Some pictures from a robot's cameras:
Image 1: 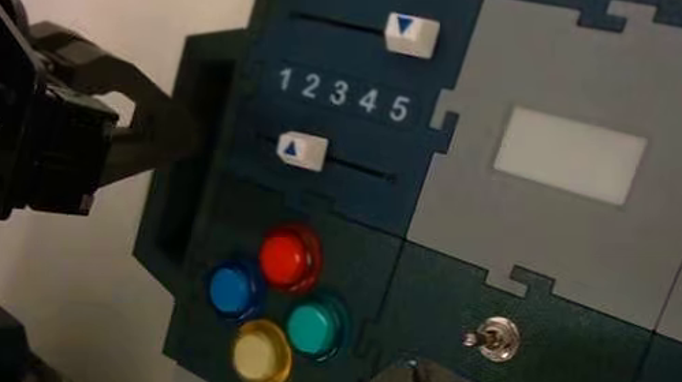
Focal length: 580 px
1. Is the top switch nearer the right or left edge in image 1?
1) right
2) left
1)
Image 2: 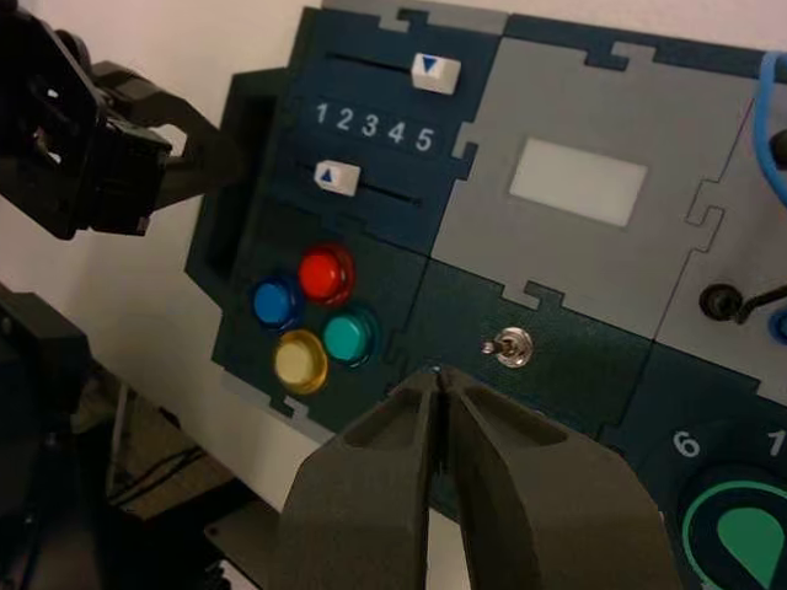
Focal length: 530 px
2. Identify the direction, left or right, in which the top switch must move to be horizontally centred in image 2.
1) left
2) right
1)
